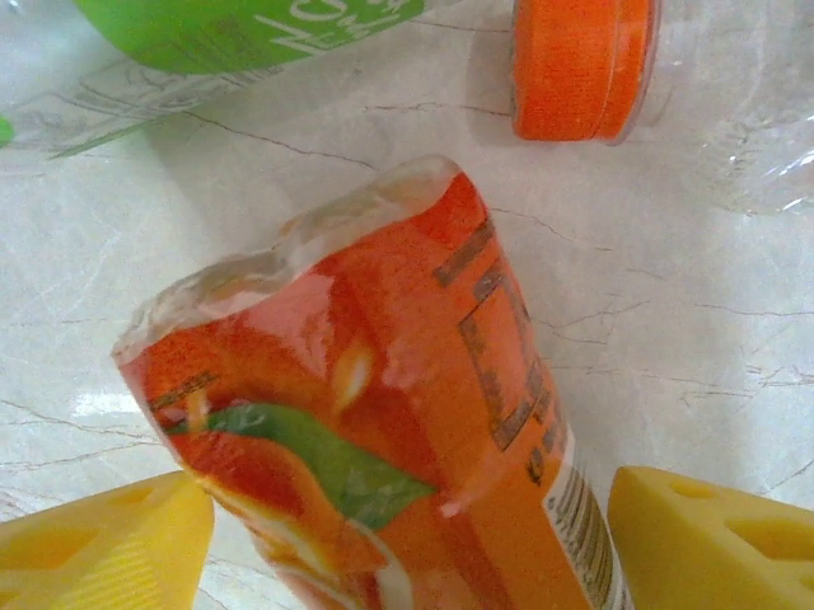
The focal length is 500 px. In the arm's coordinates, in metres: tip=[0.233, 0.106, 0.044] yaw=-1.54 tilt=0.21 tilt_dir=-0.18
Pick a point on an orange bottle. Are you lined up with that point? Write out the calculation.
Orange bottle: pixel (382, 445)
Going straight down, the gripper lands at: (401, 409)
Error right in the picture ~ -0.004 m
Error up in the picture ~ 0.027 m (as if seen from straight overhead; perspective puts the point's pixel below the landing spot)
Picture right, in the arm's axes = (cos(yaw), sin(yaw)) = (cos(-1.54), sin(-1.54)) = (0.031, -1.000)
Picture up, in the arm's axes = (-sin(yaw), cos(yaw)) = (1.000, 0.031)
Move = error right * picture right + error up * picture up = -0.004 * (0.031, -1.000) + 0.027 * (1.000, 0.031) = (0.027, 0.005) m
Target = tip + move = (0.233, 0.106) + (0.027, 0.005) = (0.260, 0.111) m
Length of the move = sqrt(0.027**2 + 0.005**2) = 0.027 m
Lined up (within 0.02 m)? 0.027 >= 0.02, so no
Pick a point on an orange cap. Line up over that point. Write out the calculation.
Orange cap: pixel (579, 70)
Going straight down, the gripper lands at: (401, 409)
Error right in the picture ~ 0.027 m
Error up in the picture ~ 0.073 m
Picture right, in the arm's axes = (cos(yaw), sin(yaw)) = (cos(-1.54), sin(-1.54)) = (0.031, -1.000)
Picture up, in the arm's axes = (-sin(yaw), cos(yaw)) = (1.000, 0.031)
Move = error right * picture right + error up * picture up = 0.027 * (0.031, -1.000) + 0.073 * (1.000, 0.031) = (0.074, -0.025) m
Target = tip + move = (0.233, 0.106) + (0.074, -0.025) = (0.307, 0.081) m
Length of the move = sqrt(0.074**2 + (-0.025)**2) = 0.078 m
Lined up already (within 0.02 m)? 0.078 >= 0.02, so no
